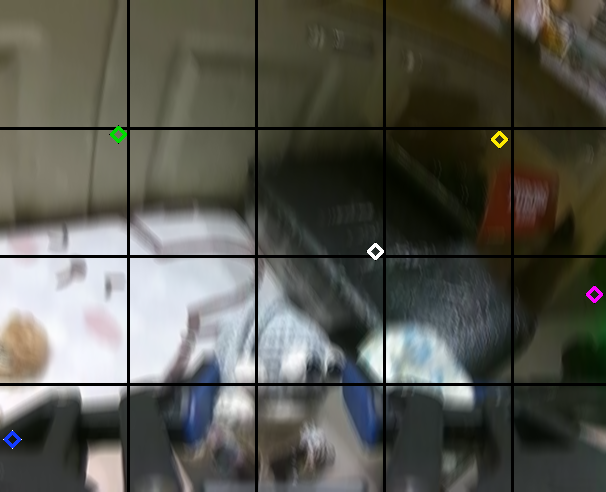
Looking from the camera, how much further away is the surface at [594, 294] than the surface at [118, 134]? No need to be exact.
The front-to-back separation from the surface at [118, 134] back to the surface at [594, 294] is 34 in.
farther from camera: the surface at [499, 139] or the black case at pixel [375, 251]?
When the surface at [499, 139] and the black case at pixel [375, 251] are compared by camera distance, the farther is the surface at [499, 139].
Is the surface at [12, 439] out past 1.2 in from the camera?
Yes
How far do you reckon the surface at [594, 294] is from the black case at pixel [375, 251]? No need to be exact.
In the real scene, the surface at [594, 294] and the black case at pixel [375, 251] are separated by 51 in, point to point.
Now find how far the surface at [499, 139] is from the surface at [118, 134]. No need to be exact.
The distance separating the surface at [118, 134] and the surface at [499, 139] is roughly 27 in.
